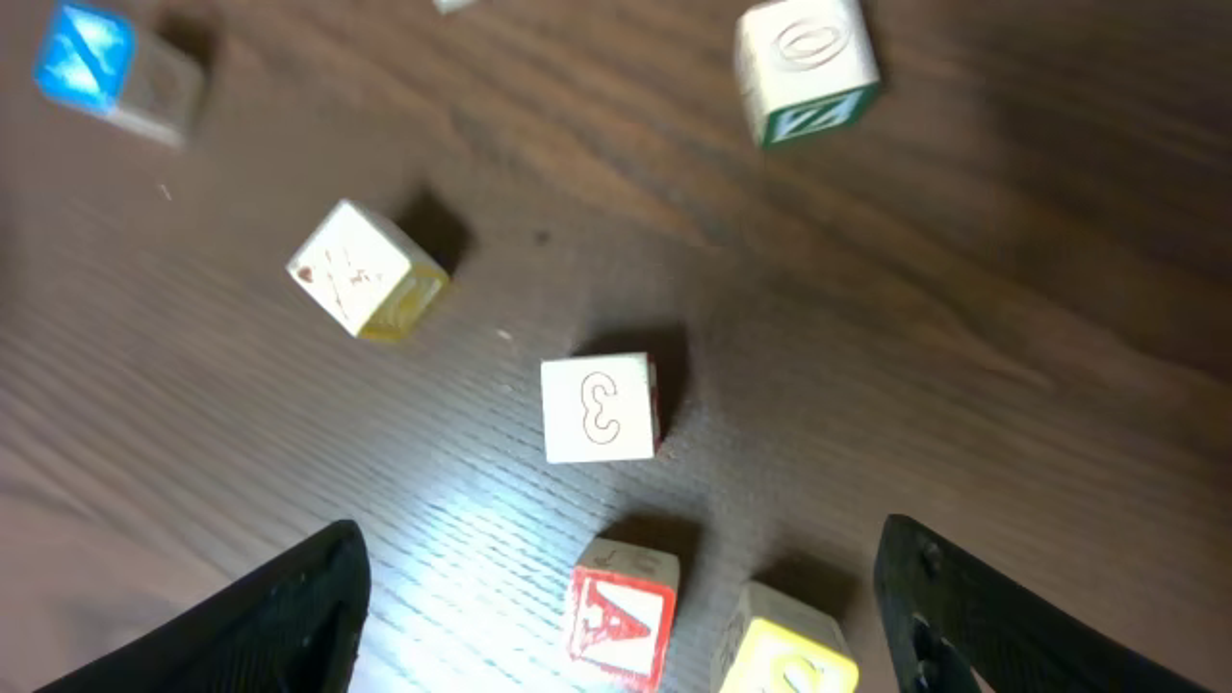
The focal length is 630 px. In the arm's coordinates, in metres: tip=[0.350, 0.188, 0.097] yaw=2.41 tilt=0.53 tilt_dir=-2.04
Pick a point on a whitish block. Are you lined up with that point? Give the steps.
Whitish block: pixel (601, 420)
Going straight down, the gripper lands at: (660, 479)
Offset right in the picture: about -0.015 m
Offset up in the picture: about 0.019 m
Picture right, in the arm's axes = (cos(yaw), sin(yaw)) = (cos(2.41), sin(2.41)) = (-0.744, 0.668)
Picture up, in the arm's axes = (-sin(yaw), cos(yaw)) = (-0.668, -0.744)
Move = offset right * picture right + offset up * picture up = -0.015 * (-0.744, 0.668) + 0.019 * (-0.668, -0.744) = (-0.002, -0.024) m
Goal = tip + move = (0.350, 0.188) + (-0.002, -0.024) = (0.348, 0.164) m
Distance to move = sqrt((-0.002)^2 + (-0.024)^2) = 0.024 m
Lined up (within 0.02 m)? 0.024 >= 0.02, so no
